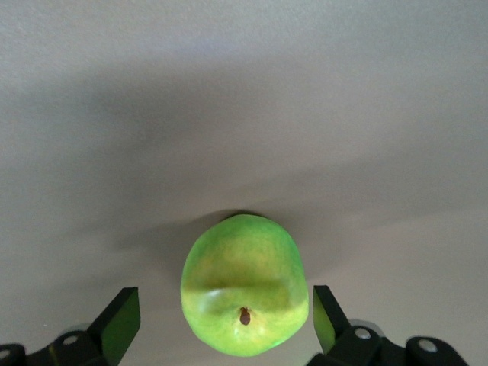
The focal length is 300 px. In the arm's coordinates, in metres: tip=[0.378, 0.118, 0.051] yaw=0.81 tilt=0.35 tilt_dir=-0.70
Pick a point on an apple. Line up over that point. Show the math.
Apple: at (244, 293)
Spot straight below the gripper: (226, 291)
Offset right in the picture: about 0.010 m
Offset up in the picture: about 0.007 m
Picture right, in the arm's axes = (cos(yaw), sin(yaw)) = (cos(0.81), sin(0.81)) = (0.689, 0.724)
Picture up, in the arm's axes = (-sin(yaw), cos(yaw)) = (-0.724, 0.689)
Move = offset right * picture right + offset up * picture up = 0.010 * (0.689, 0.724) + 0.007 * (-0.724, 0.689) = (0.002, 0.012) m
New position = tip + move = (0.378, 0.118) + (0.002, 0.012) = (0.380, 0.130) m
Length of the move = sqrt(0.002^2 + 0.012^2) = 0.012 m
Lined up to begin with (within 0.02 m)? 0.012 < 0.02, so yes
